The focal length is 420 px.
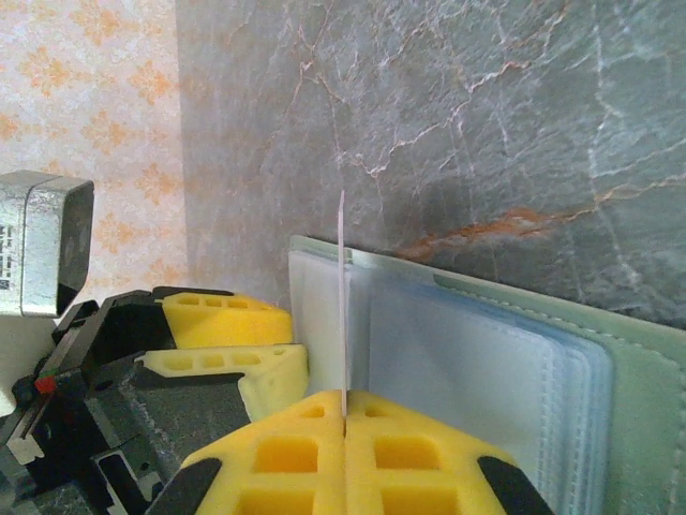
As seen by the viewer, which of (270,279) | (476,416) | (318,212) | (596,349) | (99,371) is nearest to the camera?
(596,349)

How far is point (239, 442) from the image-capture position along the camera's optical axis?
69 mm

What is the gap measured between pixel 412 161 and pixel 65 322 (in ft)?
0.55

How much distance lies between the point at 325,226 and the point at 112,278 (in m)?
0.56

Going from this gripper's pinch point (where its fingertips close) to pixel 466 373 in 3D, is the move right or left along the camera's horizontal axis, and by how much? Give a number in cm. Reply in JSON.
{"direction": "right", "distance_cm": 2.7}

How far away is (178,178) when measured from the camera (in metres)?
0.63

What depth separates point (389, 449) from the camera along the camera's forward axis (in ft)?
0.23

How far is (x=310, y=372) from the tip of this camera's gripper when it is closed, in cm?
7.9

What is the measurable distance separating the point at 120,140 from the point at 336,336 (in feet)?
1.87

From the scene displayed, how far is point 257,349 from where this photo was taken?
0.528 feet

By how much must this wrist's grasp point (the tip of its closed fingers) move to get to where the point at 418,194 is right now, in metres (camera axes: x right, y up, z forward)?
(0.019, 0.051, 0.021)

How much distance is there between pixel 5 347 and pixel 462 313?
0.15 meters

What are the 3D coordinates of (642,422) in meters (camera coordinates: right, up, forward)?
(0.047, -0.027, 0.067)

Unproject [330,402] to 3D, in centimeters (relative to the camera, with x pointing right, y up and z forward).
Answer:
(-0.3, -3.0, 8.4)

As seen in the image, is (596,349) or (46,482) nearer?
(596,349)

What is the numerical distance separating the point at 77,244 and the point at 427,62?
127 millimetres

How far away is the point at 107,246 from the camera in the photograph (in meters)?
0.60

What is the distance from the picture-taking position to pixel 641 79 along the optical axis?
6.3 centimetres

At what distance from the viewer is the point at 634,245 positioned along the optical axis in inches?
2.60

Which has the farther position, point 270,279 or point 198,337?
point 270,279

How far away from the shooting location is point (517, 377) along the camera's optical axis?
0.274ft

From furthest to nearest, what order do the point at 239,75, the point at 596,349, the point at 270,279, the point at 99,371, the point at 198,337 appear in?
the point at 239,75 → the point at 270,279 → the point at 198,337 → the point at 99,371 → the point at 596,349

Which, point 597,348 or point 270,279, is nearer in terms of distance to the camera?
point 597,348

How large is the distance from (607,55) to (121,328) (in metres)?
0.20

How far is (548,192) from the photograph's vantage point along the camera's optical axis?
0.259 feet

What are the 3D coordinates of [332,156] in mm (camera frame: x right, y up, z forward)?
(-5, 37, 159)

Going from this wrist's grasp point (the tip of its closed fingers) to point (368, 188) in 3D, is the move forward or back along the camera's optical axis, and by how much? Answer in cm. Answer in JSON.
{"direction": "forward", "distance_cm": 4.5}
